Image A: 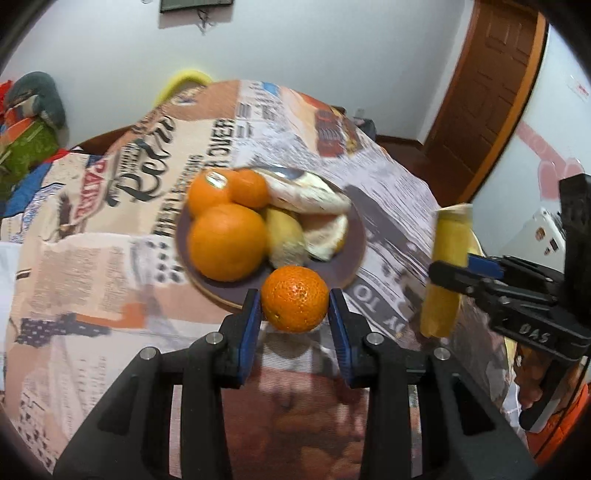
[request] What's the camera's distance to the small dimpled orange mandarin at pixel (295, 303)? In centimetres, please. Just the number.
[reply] 10.4
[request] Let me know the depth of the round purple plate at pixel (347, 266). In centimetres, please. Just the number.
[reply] 20.3
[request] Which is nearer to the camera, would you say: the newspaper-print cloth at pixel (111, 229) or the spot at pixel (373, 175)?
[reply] newspaper-print cloth at pixel (111, 229)
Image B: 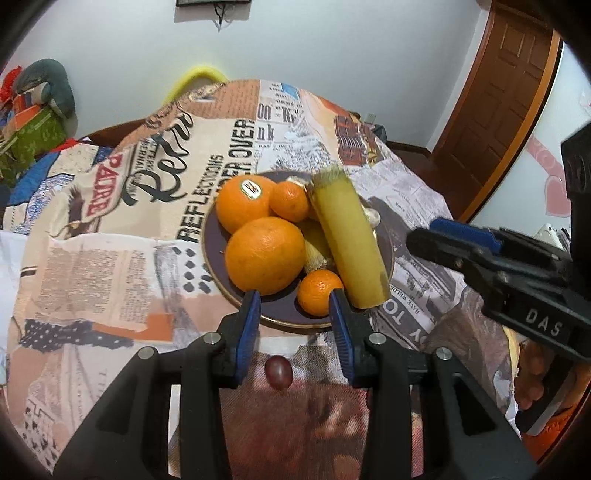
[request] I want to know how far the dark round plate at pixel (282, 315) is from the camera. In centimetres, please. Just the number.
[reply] 16.6
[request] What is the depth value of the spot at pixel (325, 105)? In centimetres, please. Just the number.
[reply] 53.4
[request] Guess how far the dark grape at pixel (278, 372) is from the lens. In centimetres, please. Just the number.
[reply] 13.6
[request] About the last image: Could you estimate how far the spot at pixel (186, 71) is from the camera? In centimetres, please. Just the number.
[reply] 91.8
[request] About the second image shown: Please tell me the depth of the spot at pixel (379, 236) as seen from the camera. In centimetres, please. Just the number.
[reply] 23.9
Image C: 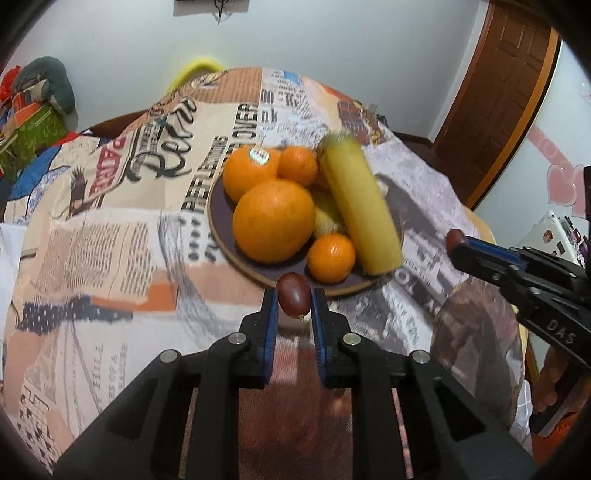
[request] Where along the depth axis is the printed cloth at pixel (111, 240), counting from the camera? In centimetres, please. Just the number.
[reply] 15.2
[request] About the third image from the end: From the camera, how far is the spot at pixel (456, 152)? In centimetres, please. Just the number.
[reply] 158.2
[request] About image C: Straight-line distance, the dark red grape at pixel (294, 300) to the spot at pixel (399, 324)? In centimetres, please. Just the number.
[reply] 10.5
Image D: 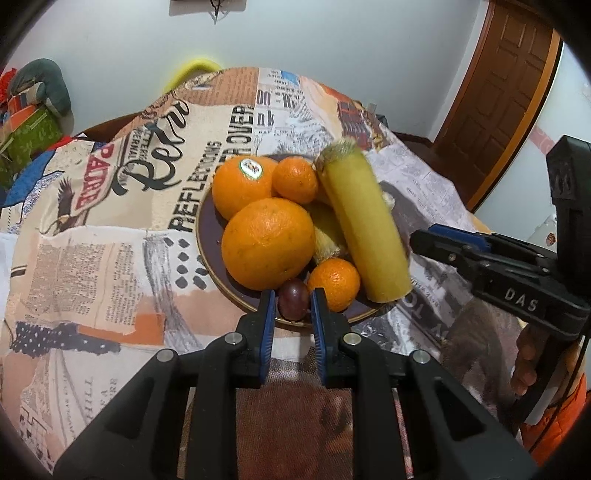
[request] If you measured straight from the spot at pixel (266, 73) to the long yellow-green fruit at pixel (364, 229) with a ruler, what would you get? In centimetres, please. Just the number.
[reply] 53.5
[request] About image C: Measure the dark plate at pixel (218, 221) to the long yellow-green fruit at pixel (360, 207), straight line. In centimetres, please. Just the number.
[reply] 11.4
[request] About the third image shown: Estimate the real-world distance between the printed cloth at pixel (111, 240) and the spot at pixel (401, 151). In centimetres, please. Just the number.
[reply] 46.1
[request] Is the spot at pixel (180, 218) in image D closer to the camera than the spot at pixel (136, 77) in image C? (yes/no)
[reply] yes
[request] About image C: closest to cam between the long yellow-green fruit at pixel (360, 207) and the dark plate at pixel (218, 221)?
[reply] long yellow-green fruit
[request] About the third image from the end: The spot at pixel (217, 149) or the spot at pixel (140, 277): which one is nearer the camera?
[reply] spot at pixel (140, 277)
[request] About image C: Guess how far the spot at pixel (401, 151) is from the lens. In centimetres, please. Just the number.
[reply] 38.0
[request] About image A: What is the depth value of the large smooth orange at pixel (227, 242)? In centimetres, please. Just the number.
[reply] 15.2
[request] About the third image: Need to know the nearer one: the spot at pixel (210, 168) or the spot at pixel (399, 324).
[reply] spot at pixel (399, 324)
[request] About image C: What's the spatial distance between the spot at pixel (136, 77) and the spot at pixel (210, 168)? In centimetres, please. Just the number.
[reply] 128.8
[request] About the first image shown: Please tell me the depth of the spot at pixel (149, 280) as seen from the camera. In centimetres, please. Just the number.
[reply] 16.7
